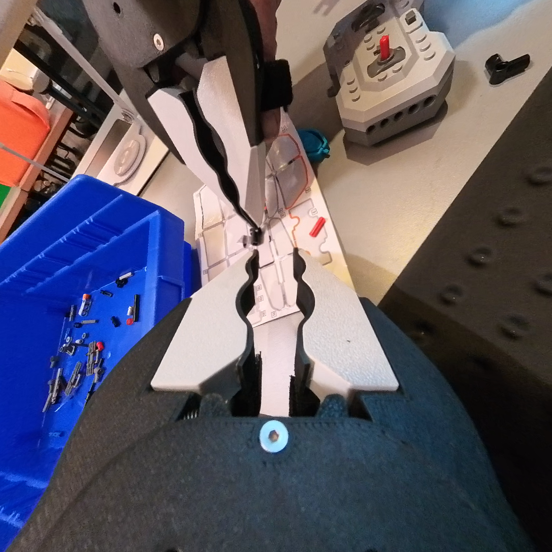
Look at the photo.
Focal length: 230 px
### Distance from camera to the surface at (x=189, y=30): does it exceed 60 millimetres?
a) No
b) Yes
b

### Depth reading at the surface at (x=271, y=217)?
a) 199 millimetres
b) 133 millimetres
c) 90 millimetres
a

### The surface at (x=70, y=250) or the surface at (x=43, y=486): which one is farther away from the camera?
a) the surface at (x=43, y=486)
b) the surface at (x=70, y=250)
b

